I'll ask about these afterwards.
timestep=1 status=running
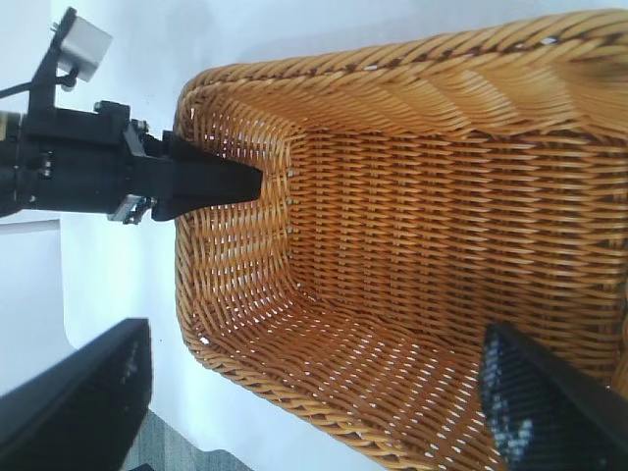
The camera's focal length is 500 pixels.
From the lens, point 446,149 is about 28.7 cm away.
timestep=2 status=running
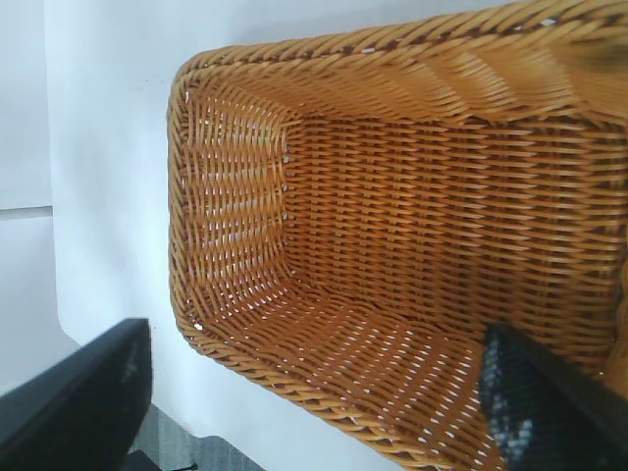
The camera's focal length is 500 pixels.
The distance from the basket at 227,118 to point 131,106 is 22.6 cm.
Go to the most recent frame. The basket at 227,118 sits 33.2 cm from the camera.
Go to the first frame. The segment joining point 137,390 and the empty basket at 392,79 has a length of 16.7 cm.
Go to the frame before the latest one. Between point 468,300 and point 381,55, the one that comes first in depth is point 381,55.
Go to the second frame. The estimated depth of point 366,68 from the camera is 22.9 cm.
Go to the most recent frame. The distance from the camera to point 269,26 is 36.3 cm.
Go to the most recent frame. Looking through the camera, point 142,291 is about 54.6 cm away.
